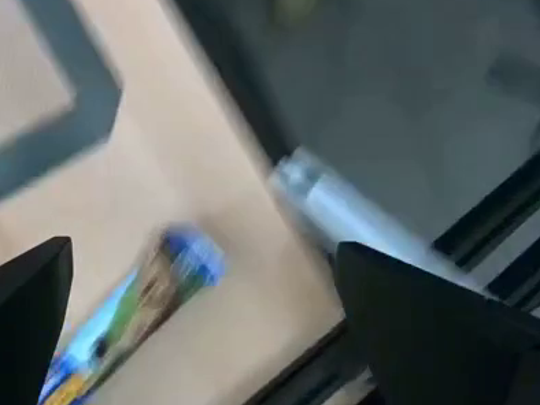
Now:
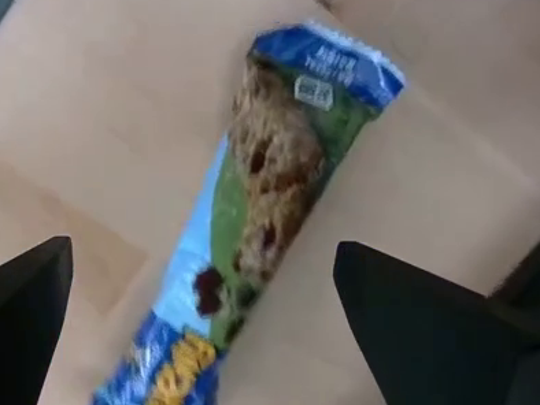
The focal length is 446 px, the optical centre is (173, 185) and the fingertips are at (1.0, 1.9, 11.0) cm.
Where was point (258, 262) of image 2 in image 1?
[128, 343]
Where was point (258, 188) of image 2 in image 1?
[144, 304]
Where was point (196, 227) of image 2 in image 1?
[102, 316]
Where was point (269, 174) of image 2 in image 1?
[149, 298]
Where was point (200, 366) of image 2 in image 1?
[78, 394]
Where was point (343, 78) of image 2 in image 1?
[200, 261]
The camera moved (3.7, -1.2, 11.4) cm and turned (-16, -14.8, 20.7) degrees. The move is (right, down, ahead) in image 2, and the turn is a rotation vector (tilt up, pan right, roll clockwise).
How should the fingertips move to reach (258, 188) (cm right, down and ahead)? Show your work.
Match in image 1: (144, 304)
Lens distortion: small, but the point shifts too little to triangulate reliably
Depth ~ 14.5 cm
Right of the camera = (x - centre x) * depth / focal length = (258 - 173) * 14.5 / 446 = 2.8 cm
Down from the camera = (y - centre y) * depth / focal length = (188 - 185) * 14.5 / 446 = 0.1 cm
From the fingertips = (right, down, depth) - fingertips = (2.8, 0.1, 14.5) - (1.0, 1.9, 11.0) = (1.8, -1.8, 3.5) cm
Between the fingers? no
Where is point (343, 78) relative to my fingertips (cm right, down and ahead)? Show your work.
Match in image 1: (200, 261)
Lens distortion: small, but the point shifts too little to triangulate reliably
Depth ~ 13.8 cm
Right of the camera = (x - centre x) * depth / focal length = (343 - 173) * 13.8 / 446 = 5.3 cm
Down from the camera = (y - centre y) * depth / focal length = (78 - 185) * 13.8 / 446 = -3.3 cm
From the fingertips = (right, down, depth) - fingertips = (5.3, -3.3, 13.8) - (1.0, 1.9, 11.0) = (4.3, -5.2, 2.8) cm
Between the fingers? no
